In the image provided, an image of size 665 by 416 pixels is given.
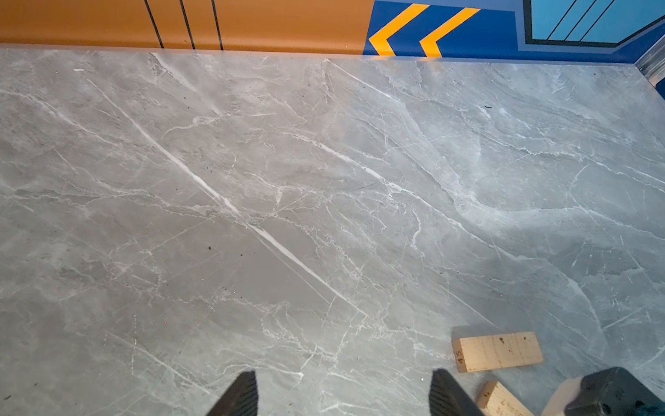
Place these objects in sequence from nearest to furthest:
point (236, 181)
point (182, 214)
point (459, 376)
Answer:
point (459, 376), point (182, 214), point (236, 181)

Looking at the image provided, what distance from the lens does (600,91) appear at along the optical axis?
471mm

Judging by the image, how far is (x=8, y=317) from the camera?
0.221 meters

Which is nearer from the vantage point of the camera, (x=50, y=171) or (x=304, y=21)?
(x=50, y=171)

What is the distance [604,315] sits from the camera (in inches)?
11.16

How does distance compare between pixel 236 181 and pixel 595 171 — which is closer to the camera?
pixel 236 181

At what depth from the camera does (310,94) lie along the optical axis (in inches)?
14.63

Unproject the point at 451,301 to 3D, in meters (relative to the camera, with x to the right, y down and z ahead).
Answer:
(0.114, 0.083, 0.270)

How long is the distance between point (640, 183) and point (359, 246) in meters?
0.414

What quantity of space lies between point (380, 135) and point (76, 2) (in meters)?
0.368

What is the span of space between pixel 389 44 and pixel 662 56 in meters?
0.551

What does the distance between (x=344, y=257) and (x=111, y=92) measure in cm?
30.1

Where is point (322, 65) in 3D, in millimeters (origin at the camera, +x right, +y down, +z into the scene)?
(-13, -177, 401)

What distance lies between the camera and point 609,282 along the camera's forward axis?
0.303 metres

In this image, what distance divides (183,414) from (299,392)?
81 millimetres

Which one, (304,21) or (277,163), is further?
(304,21)

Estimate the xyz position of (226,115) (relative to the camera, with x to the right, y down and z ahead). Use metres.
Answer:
(-0.118, -0.096, 0.337)

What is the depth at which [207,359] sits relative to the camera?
22.4 cm

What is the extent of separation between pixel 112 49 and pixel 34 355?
1.021 feet

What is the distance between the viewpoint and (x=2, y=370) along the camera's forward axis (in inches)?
8.11

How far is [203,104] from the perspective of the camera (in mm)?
340

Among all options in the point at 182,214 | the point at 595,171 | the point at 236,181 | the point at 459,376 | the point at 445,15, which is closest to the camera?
the point at 459,376

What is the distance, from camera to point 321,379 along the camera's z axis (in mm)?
226
